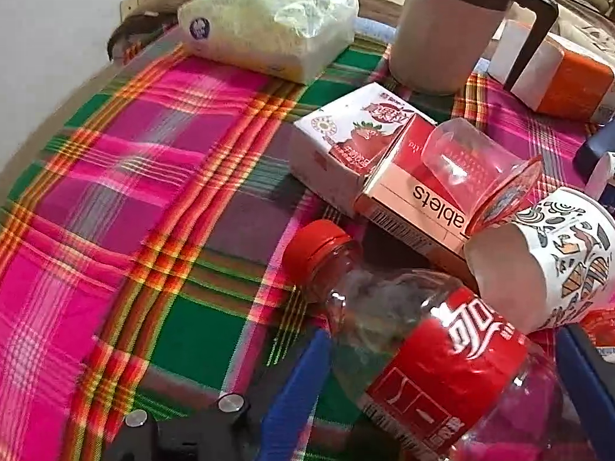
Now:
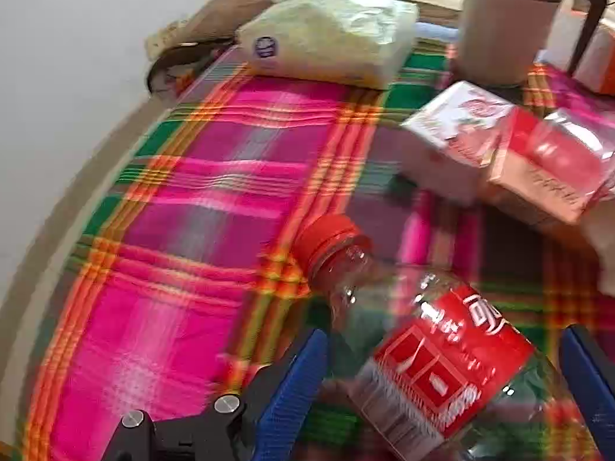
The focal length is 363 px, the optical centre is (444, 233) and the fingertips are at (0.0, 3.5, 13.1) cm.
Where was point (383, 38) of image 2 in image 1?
[309, 30]
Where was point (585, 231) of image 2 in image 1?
[468, 259]
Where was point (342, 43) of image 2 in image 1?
[269, 32]
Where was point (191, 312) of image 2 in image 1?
[76, 291]
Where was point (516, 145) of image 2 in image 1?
[406, 156]
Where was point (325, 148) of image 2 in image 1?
[226, 139]
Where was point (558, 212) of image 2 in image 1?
[439, 235]
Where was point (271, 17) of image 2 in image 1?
out of view
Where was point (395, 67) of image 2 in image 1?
[320, 61]
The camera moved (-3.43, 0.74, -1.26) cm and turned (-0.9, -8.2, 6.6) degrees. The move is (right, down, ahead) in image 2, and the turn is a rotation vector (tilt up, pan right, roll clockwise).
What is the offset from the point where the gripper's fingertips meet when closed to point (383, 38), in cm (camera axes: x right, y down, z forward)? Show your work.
Same point in image 1: (309, 30)
Lens distortion: too large to triangulate
Depth ≈ 23.5 cm
Right of the camera ≈ -4.5 cm
Down from the camera ≈ -14.3 cm
Offset = (right, down, depth) - fingertips = (-4.5, -14.3, 23.5) - (0.0, 3.5, 13.1) = (-4.5, -17.8, 10.4) cm
Between the fingers? no
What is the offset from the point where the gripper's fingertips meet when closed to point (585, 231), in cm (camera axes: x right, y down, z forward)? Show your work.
Same point in image 1: (468, 259)
Lens distortion: too large to triangulate
Depth ≈ 16.2 cm
Right of the camera ≈ 6.6 cm
Down from the camera ≈ -0.1 cm
Offset = (right, down, depth) - fingertips = (6.6, -0.1, 16.2) - (0.0, 3.5, 13.1) = (6.6, -3.6, 3.1) cm
Between the fingers? no
